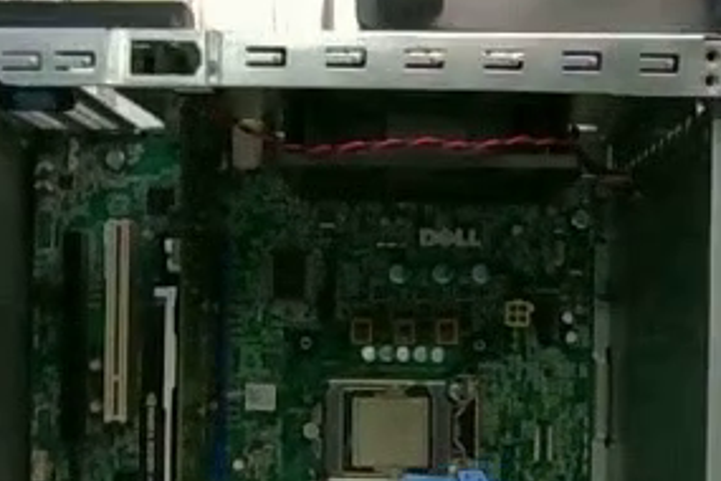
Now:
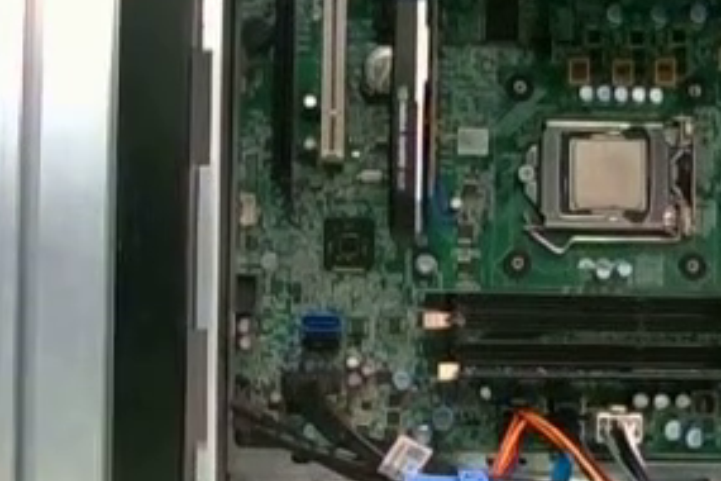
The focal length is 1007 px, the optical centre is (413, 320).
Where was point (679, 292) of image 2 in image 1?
out of view
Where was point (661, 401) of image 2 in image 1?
out of view
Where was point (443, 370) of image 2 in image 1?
out of view
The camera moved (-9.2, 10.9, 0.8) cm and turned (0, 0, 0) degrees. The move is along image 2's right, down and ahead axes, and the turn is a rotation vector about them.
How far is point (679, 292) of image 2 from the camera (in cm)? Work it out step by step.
Match in image 1: out of view, so can't triangulate
Depth by eye ≈ 42.7 cm
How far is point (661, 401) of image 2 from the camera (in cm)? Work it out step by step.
Match in image 1: out of view, so can't triangulate
Depth by eye ≈ 41.6 cm
